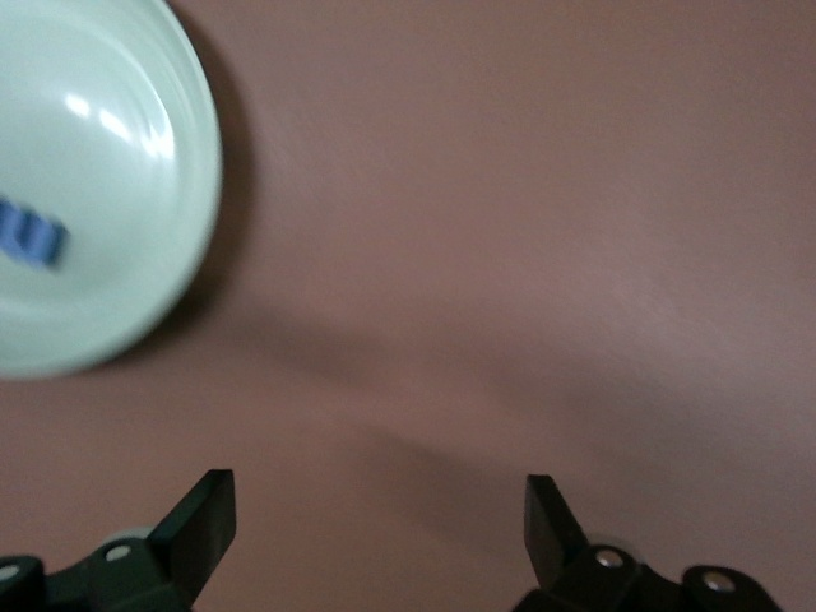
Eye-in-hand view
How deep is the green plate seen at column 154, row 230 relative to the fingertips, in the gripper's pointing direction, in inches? Measured along the approach axis, the fingertips are short of the green plate seen at column 154, row 230 by 3.1 inches.
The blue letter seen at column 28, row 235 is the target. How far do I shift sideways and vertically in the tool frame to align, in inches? In the gripper's own frame, pointing the fingers straight at the blue letter seen at column 28, row 235 calls for a shift of 6.8 inches to the left and 3.6 inches up.
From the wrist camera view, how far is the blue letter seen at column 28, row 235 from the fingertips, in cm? The distance separating the blue letter seen at column 28, row 235 from the fingertips is 21.0 centimeters.
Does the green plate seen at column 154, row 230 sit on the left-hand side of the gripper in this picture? yes
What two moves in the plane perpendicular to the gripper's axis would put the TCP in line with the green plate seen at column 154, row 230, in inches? The in-plane displacement from the gripper axis to the green plate seen at column 154, row 230 amounts to 4.4 inches to the left and 3.7 inches up.
